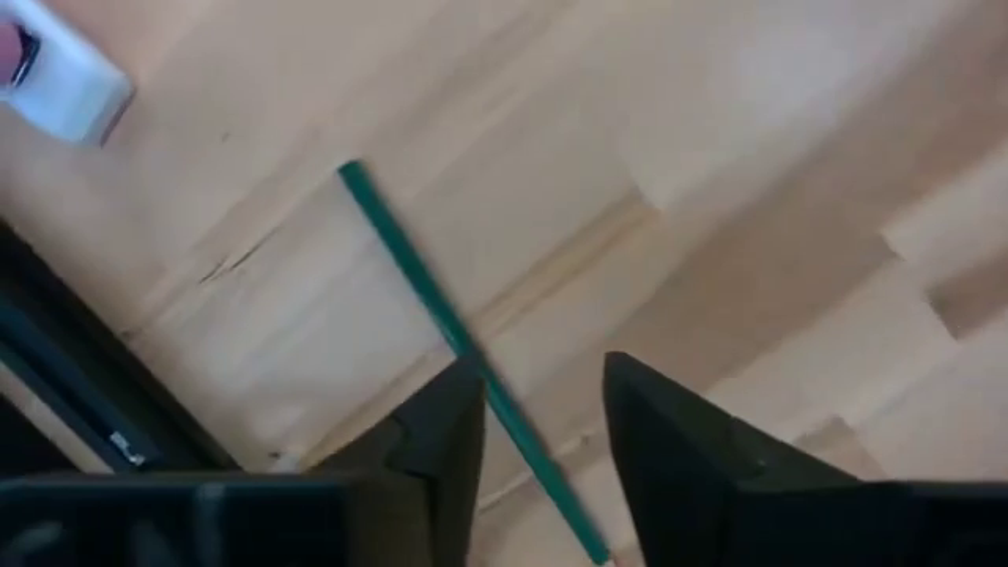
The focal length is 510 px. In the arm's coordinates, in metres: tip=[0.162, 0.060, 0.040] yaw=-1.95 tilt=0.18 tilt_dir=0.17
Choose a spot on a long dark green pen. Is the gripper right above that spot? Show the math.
Long dark green pen: at (430, 300)
Spot straight below the gripper: (555, 316)
Gap right in the picture ~ -0.040 m
Gap up in the picture ~ 0.005 m
Picture right, in the arm's axes = (cos(yaw), sin(yaw)) = (cos(-1.95), sin(-1.95)) = (-0.370, -0.929)
Picture up, in the arm's axes = (-sin(yaw), cos(yaw)) = (0.929, -0.370)
Move = gap right * picture right + gap up * picture up = -0.040 * (-0.370, -0.929) + 0.005 * (0.929, -0.370) = (0.019, 0.035) m
Target = tip + move = (0.162, 0.060) + (0.019, 0.035) = (0.181, 0.095) m
Length of the move = sqrt(0.019**2 + 0.035**2) = 0.040 m
Lined up (within 0.02 m)? 0.040 >= 0.02, so no
